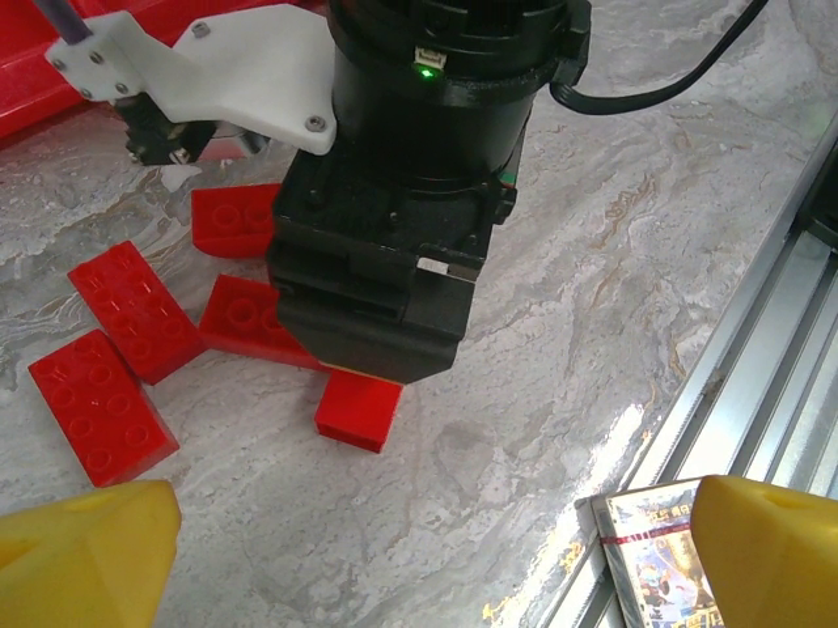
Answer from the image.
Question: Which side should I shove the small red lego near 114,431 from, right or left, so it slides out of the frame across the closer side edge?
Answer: right

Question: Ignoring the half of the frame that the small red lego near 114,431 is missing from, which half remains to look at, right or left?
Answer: left

